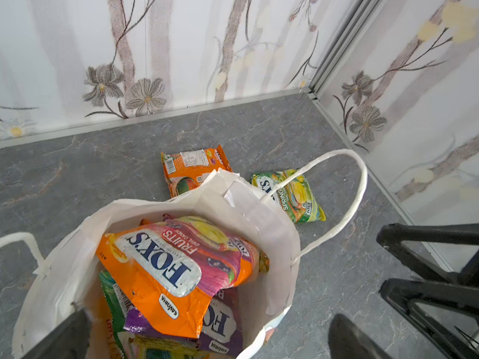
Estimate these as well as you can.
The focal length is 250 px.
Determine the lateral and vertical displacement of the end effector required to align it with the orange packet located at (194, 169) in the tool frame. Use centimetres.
2.6 left, 12.6 down
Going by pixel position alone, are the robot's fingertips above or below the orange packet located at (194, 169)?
below
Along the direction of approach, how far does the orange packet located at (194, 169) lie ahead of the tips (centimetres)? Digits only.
42.6
